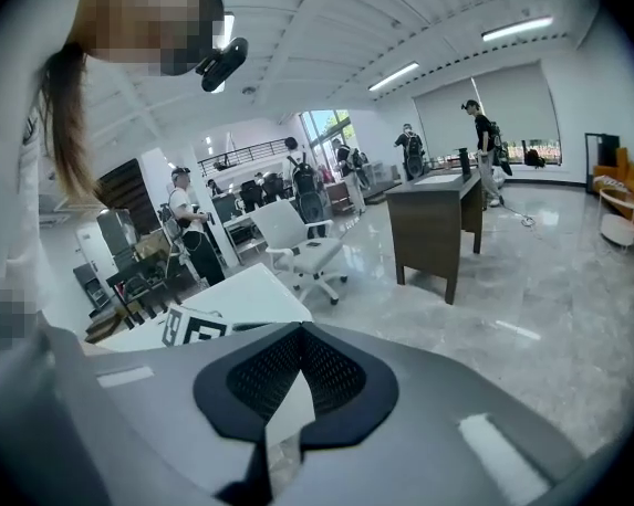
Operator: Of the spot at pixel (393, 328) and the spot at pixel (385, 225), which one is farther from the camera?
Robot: That would be the spot at pixel (385, 225).
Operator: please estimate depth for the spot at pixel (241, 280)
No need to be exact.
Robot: I'd say 3 feet.
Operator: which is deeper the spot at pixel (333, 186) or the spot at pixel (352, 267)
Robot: the spot at pixel (333, 186)
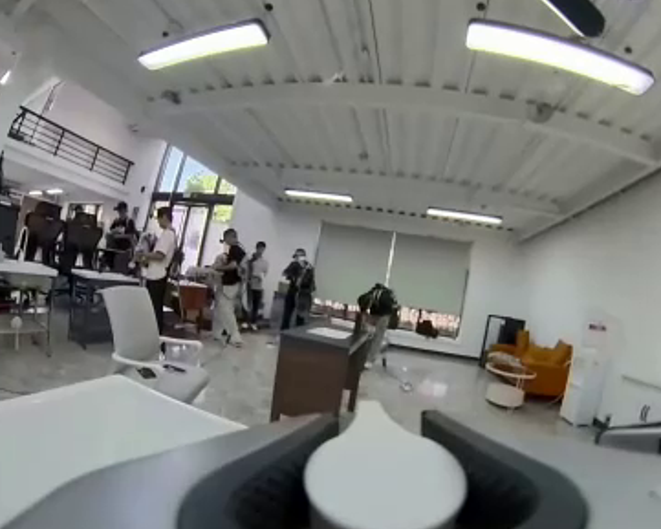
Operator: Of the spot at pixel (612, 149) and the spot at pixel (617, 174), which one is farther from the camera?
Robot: That would be the spot at pixel (617, 174).
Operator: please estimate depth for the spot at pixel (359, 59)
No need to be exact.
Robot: I'd say 6 feet.
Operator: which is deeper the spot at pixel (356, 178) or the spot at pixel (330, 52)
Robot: the spot at pixel (356, 178)
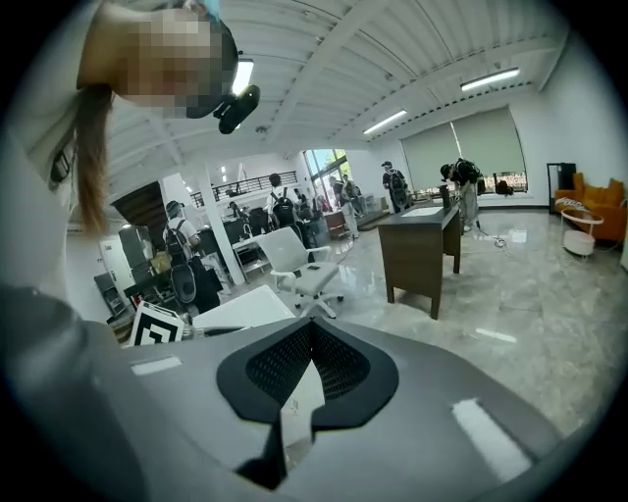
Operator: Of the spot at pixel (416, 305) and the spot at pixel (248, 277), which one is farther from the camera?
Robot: That would be the spot at pixel (248, 277).
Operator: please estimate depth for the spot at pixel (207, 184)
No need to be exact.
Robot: I'd say 8 feet.
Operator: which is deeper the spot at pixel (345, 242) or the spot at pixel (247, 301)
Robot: the spot at pixel (345, 242)
